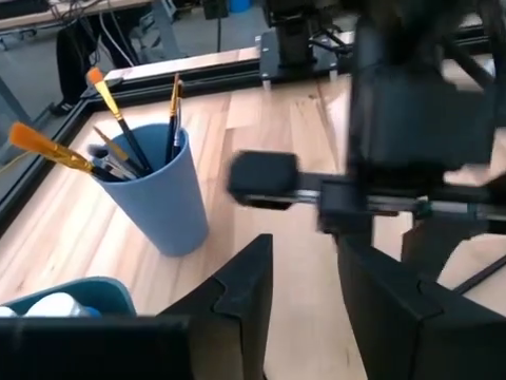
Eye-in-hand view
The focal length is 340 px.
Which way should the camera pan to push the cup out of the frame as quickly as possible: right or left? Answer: Right.
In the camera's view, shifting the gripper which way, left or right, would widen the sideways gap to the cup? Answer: Right.
